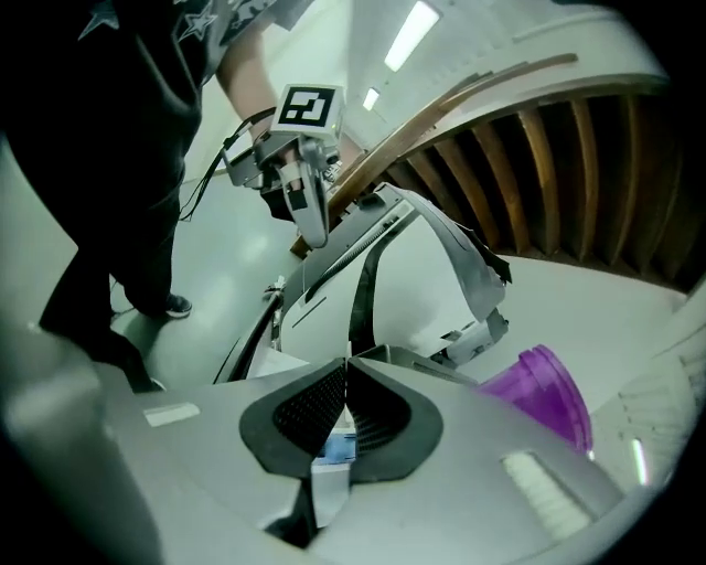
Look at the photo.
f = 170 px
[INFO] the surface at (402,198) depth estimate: 53.5 cm.
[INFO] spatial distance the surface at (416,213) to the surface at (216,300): 114.7 cm.
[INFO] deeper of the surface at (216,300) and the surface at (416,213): The surface at (216,300).
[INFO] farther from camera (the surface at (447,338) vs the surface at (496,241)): The surface at (496,241).
